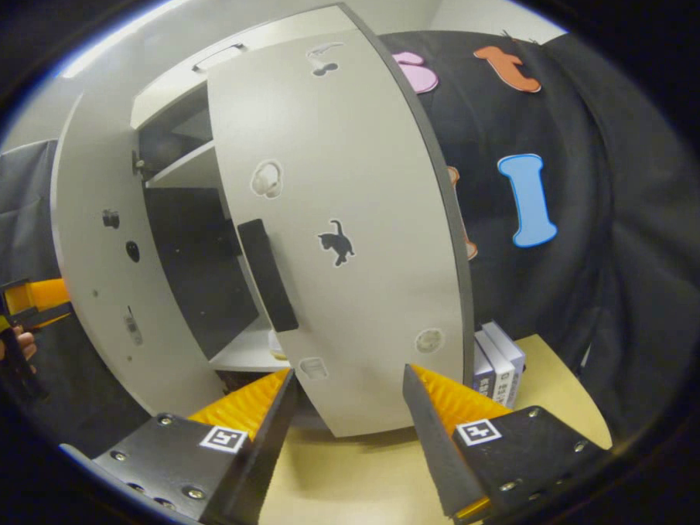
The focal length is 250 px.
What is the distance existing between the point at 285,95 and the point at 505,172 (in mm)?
564

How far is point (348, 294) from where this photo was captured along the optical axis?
304 mm

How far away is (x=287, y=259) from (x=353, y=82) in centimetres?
27.7

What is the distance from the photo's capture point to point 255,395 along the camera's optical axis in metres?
0.10

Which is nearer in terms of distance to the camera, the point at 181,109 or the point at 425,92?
the point at 181,109

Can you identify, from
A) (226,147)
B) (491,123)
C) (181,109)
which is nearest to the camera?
(226,147)

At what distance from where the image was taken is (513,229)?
55.6 cm

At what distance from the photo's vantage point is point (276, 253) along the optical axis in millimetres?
294

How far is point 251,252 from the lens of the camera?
0.26 m

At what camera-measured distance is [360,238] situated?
0.29 m

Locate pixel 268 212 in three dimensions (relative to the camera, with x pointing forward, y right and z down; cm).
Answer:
(28.4, -9.8, -7.0)

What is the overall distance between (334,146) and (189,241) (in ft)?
1.36

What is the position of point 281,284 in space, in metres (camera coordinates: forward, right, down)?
(0.272, -0.078, 0.028)

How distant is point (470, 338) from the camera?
31.0 cm

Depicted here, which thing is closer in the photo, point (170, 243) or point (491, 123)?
point (170, 243)

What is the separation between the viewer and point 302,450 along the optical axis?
0.42 metres

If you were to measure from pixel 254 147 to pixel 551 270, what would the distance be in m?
0.77

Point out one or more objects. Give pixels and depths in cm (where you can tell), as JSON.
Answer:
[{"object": "black handle", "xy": [268, 274], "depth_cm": 26.9}, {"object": "shoe", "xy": [275, 345]}, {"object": "bottom shelf", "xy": [238, 355], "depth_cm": 43.9}]
